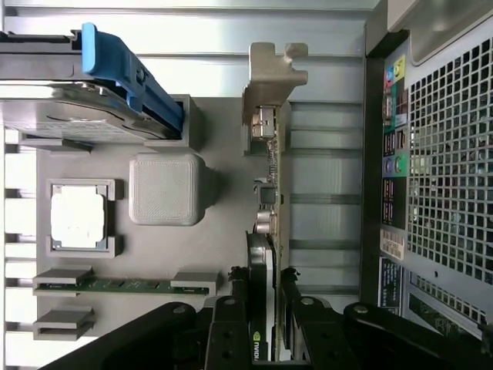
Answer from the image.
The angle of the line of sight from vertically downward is 0 deg.
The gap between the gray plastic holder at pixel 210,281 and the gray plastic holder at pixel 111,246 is 5 centimeters.
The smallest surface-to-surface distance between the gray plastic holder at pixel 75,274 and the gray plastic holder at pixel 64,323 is 2 centimeters.
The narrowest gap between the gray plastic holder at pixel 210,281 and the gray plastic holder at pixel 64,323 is 8 centimeters.
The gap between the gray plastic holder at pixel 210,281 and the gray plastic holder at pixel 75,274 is 7 centimeters.
